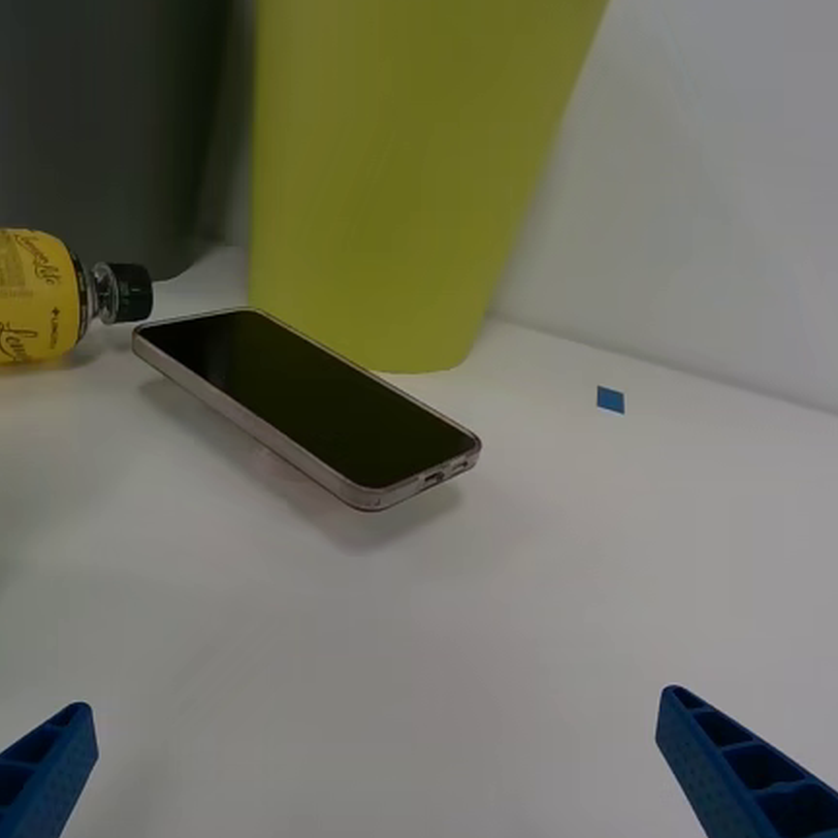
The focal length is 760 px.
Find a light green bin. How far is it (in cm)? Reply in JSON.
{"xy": [421, 128], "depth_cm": 39.0}
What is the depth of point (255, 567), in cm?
29.3
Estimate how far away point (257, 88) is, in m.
0.429
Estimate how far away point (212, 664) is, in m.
0.248
